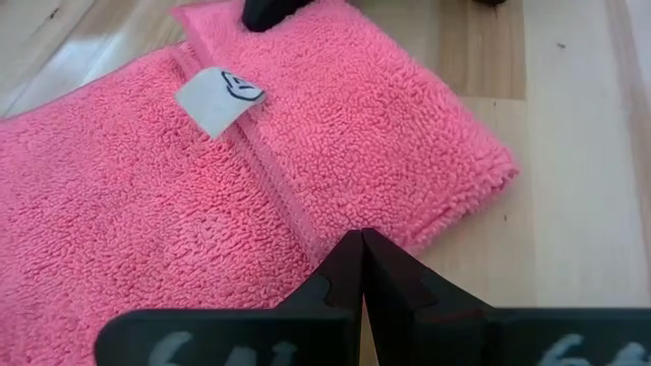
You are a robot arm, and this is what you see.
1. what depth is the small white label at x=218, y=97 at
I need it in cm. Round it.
Estimated at 13 centimeters.
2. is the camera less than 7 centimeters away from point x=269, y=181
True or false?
False.
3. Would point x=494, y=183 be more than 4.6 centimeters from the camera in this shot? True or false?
True.
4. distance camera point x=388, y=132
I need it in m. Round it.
0.12 meters.
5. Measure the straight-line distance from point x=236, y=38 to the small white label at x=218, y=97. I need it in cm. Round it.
Estimated: 4 centimeters.
